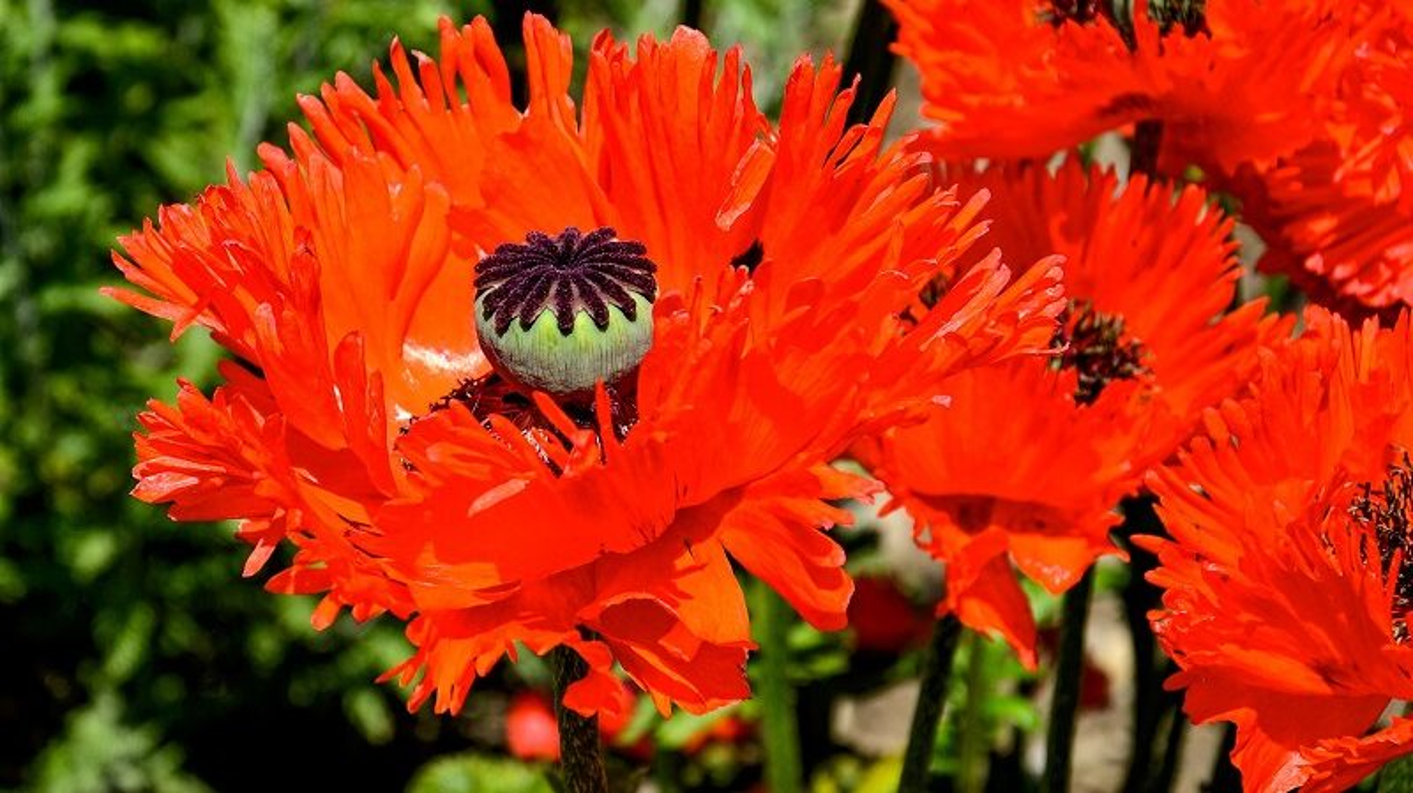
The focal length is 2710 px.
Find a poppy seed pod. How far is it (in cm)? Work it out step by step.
Position in the image: (566, 309)
Endpoints: (476, 324), (656, 295)
Size in the image = √((656 - 476)² + (324 - 295)²) = 182 px
Real size ≈ 2.5 cm
Distance from the camera = focal length · real size / size in the image = 2710 · 2.5 / 182 = 37.2 cm
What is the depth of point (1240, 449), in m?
0.367
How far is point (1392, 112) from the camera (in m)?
0.400
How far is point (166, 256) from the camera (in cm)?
37.4
